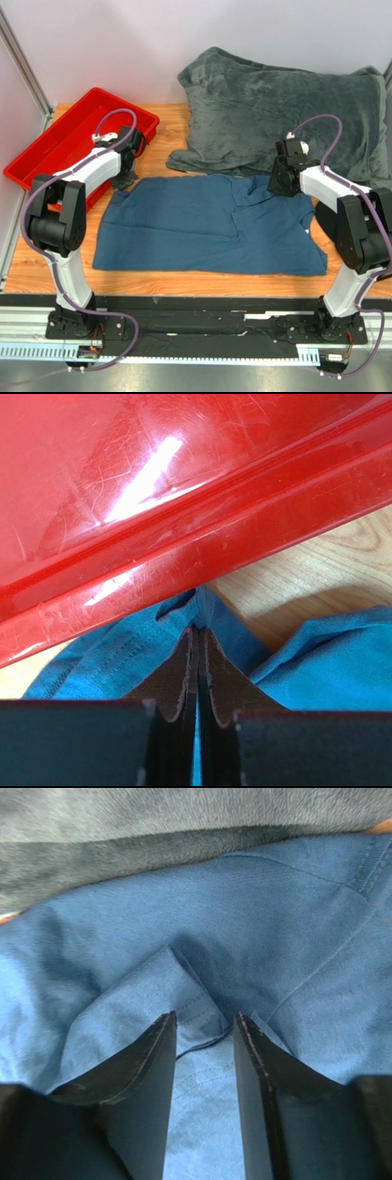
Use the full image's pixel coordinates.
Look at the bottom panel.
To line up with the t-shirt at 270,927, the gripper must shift right.
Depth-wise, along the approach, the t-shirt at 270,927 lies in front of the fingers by 1.0 inches.
